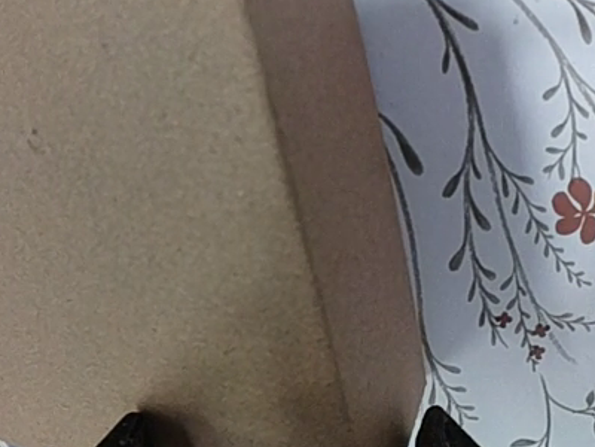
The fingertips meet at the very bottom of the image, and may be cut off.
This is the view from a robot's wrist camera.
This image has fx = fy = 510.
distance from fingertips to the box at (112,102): 7.2 centimeters
